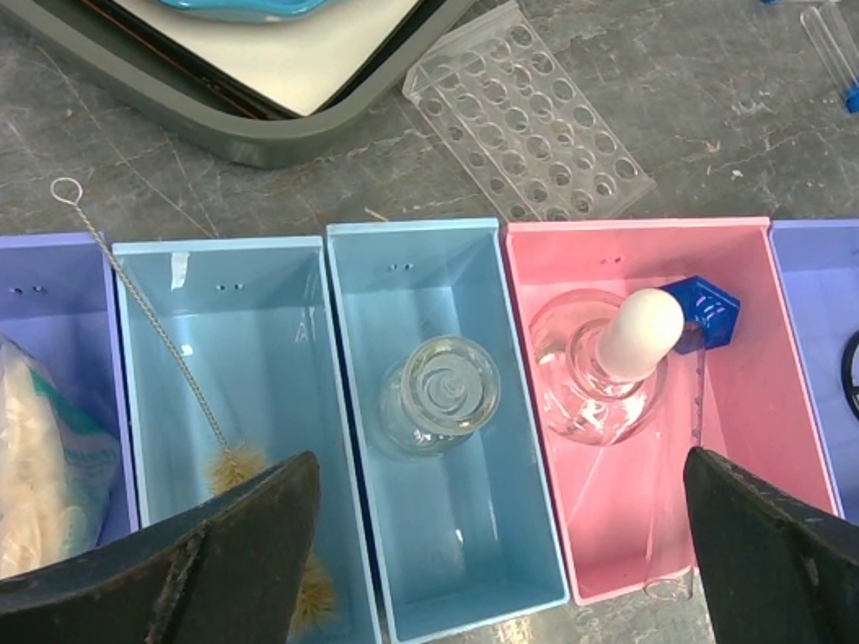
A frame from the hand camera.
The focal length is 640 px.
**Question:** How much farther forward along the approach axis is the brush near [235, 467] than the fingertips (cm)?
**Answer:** 6.7 centimetres

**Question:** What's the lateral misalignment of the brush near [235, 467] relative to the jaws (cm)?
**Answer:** 11.6 centimetres to the left

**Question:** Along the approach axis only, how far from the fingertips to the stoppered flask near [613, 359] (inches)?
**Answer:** 4.1 inches

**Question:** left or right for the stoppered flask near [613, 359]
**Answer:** right

